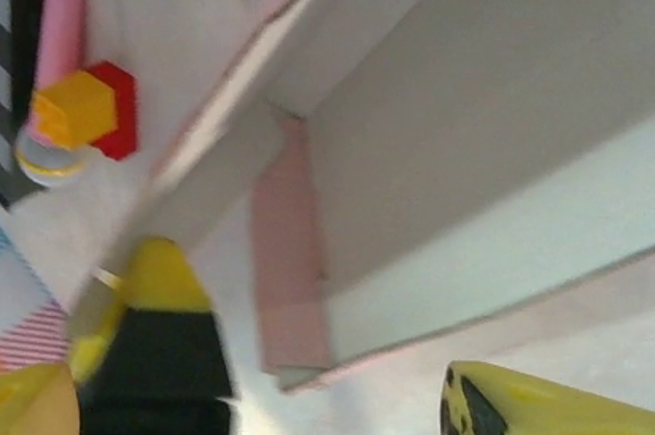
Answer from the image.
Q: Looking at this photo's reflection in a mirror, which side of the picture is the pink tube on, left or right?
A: Right.
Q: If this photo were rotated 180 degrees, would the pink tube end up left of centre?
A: No.
